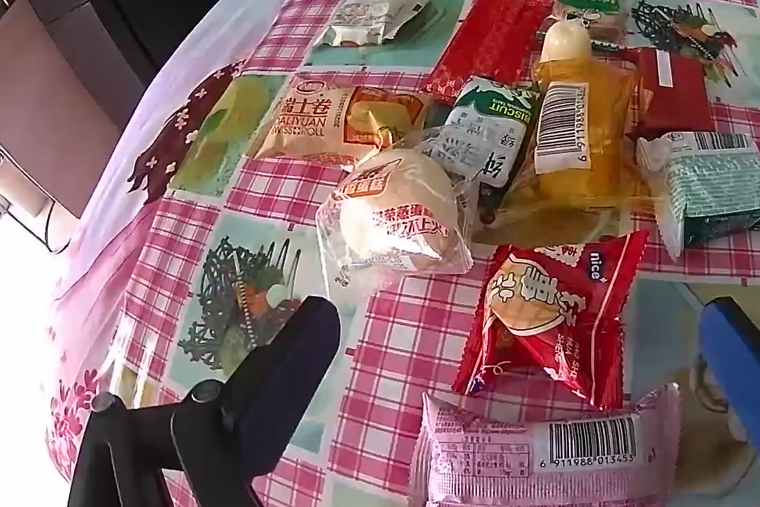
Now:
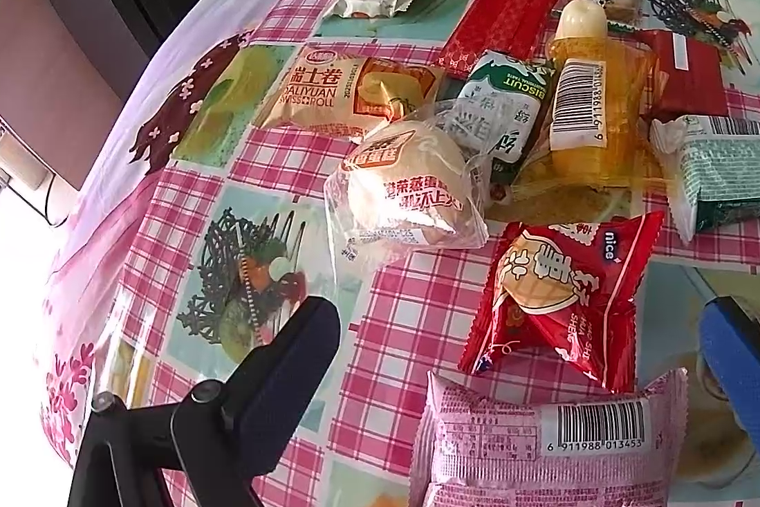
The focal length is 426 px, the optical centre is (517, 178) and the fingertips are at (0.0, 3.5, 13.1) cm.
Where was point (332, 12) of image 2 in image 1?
[322, 41]
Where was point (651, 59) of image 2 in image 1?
[635, 77]
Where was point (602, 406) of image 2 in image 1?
[593, 422]
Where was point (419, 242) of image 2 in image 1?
[408, 268]
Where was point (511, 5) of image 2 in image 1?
[496, 28]
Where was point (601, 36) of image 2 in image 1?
[585, 57]
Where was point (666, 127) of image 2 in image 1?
[652, 145]
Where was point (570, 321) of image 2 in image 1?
[557, 341]
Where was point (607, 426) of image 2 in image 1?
[598, 442]
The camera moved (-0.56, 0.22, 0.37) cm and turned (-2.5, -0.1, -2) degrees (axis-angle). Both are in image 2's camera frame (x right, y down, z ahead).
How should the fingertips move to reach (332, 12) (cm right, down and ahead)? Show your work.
Match in image 1: (322, 41)
Lens distortion: too large to triangulate
Depth by eye ≈ 29.0 cm
Right of the camera ≈ -14.3 cm
Down from the camera ≈ -12.9 cm
From the fingertips = (right, down, depth) − fingertips = (-14.3, -12.9, 29.0) − (0.0, 3.5, 13.1) = (-14.3, -16.4, 15.9) cm
Between the fingers? no
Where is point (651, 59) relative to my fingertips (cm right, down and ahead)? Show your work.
Match in image 1: (635, 77)
Lens distortion: too large to triangulate
Depth by eye ≈ 23.3 cm
Right of the camera ≈ 7.8 cm
Down from the camera ≈ -7.0 cm
From the fingertips = (right, down, depth) − fingertips = (7.8, -7.0, 23.3) − (0.0, 3.5, 13.1) = (7.8, -10.5, 10.2) cm
Between the fingers? no
